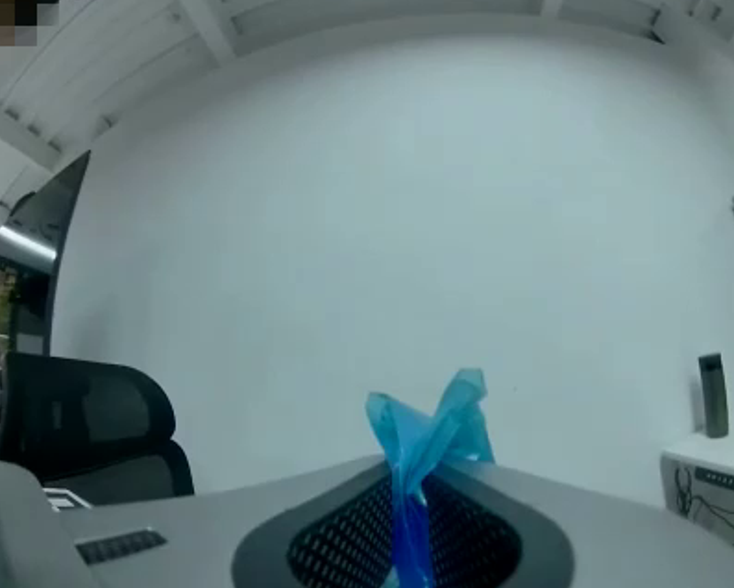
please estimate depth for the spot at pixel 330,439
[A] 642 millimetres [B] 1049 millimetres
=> A
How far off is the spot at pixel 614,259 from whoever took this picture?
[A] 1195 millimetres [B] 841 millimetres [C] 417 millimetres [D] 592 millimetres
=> D
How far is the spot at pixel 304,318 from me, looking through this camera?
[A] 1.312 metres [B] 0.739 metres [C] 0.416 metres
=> B
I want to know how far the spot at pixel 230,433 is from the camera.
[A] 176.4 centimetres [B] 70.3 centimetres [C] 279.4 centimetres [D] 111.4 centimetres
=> B
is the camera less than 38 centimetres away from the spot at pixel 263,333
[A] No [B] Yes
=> A
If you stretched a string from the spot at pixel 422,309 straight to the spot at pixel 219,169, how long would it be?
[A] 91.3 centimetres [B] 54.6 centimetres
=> A
